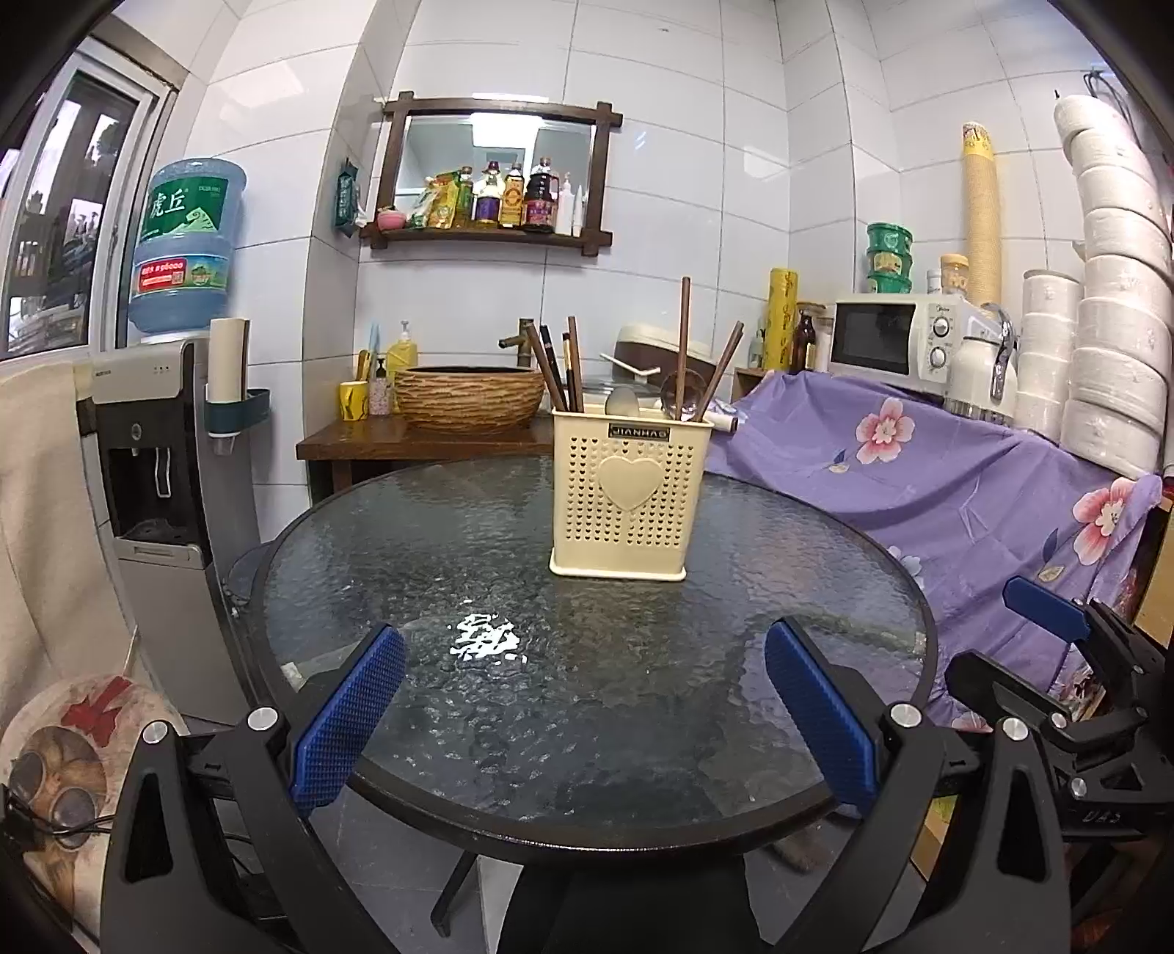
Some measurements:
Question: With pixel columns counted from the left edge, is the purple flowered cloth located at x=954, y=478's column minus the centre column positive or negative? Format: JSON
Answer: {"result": "positive"}

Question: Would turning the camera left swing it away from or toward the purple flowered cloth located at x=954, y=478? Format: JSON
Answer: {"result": "away from"}

